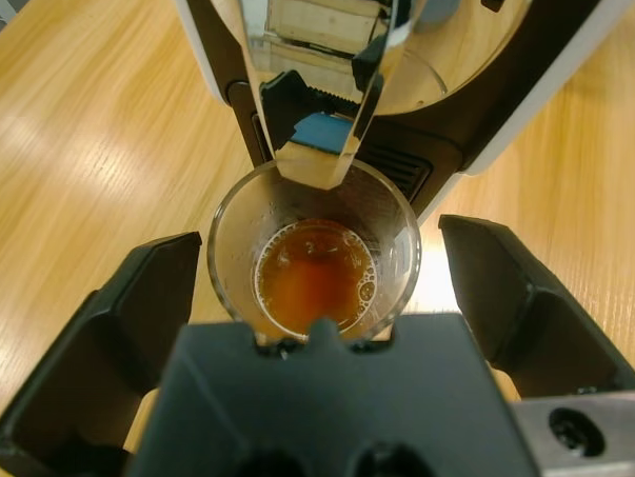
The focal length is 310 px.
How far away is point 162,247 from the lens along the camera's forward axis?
94mm

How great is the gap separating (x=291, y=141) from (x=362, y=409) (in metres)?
0.054

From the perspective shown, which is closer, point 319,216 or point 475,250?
point 475,250

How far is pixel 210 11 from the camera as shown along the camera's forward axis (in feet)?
0.280

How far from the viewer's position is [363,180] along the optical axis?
4.47 inches

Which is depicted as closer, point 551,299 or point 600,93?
point 551,299

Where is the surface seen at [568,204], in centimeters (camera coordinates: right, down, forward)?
(18.8, -2.5, 23.4)

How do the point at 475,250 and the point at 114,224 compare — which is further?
the point at 114,224

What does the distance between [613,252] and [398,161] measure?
216mm

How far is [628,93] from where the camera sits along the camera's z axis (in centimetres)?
27.5

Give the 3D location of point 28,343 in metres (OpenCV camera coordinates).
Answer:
(-0.184, 0.067, 0.193)

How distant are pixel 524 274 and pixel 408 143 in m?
0.052

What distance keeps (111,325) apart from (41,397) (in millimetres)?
19

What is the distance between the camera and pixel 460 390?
4.5 cm

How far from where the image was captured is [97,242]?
0.714ft

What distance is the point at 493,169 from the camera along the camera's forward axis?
0.801 feet

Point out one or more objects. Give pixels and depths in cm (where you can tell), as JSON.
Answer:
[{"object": "clear glass", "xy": [313, 258]}, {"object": "chrome spout", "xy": [316, 156], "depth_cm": 7.1}]

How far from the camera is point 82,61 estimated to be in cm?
27.6
